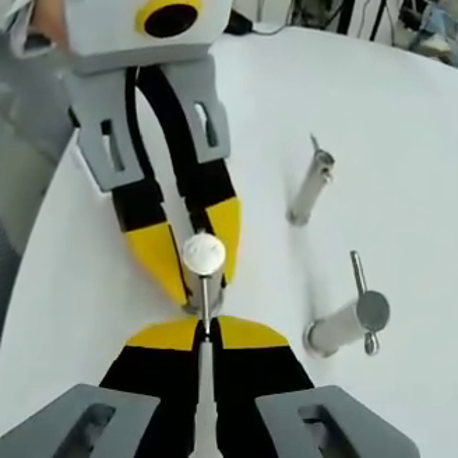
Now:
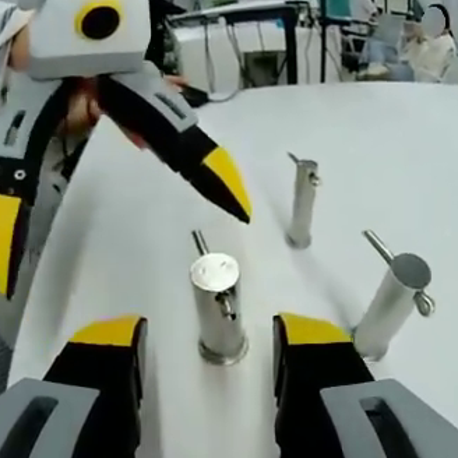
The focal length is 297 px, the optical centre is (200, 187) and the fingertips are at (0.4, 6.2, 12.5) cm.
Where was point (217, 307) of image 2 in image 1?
[199, 282]
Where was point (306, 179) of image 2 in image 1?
[319, 170]
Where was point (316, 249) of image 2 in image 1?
[310, 232]
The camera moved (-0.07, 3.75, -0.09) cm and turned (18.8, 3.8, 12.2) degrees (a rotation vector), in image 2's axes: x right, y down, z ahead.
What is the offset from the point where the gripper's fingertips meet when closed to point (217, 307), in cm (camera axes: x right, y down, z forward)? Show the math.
Same point in image 1: (199, 282)
Lens distortion: small
With the camera's turn undone = (199, 282) rotated by (-18.8, -3.8, -12.2) degrees = (213, 406)
Shift in y = 406 − 307 = 99 px
Pixels from centre = 406 − 187 = 219 px
Depth = (focal length × move down − pixels from centre × move ahead) ÷ shift = (297 × 3.75 − 219 × (-0.09)) ÷ 99 = (1113.75 − (-19.71)) ÷ 99 = 1133.46 ÷ 99 = 11.4 cm
Right of the camera ≈ 0.7 cm
Down from the camera ≈ 4.9 cm
From the fingertips = (right, down, depth) − fingertips = (0.7, 4.9, 11.4) − (0.4, 6.2, 12.5) = (0.3, -1.3, -1.1) cm
Would the fingertips close on that exact spot? maybe
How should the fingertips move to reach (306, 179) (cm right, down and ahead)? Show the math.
Same point in image 1: (319, 170)
Lens distortion: small
With the camera's turn undone = (319, 170) rotated by (-18.8, -3.8, -12.2) degrees = (303, 245)
Shift in y = 245 − 179 = 66 px
Pixels from centre = 245 − 187 = 58 px
Depth = (focal length × move down − pixels from centre × move ahead) ÷ shift = (297 × 3.75 − 58 × (-0.09)) ÷ 66 = (1113.75 − (-5.22)) ÷ 66 = 1118.97 ÷ 66 = 17.0 cm
Right of the camera ≈ 6.3 cm
Down from the camera ≈ -0.5 cm
From the fingertips = (right, down, depth) − fingertips = (6.3, -0.5, 17.0) − (0.4, 6.2, 12.5) = (5.9, -6.7, 4.5) cm
Would the fingertips close on that exact spot? no
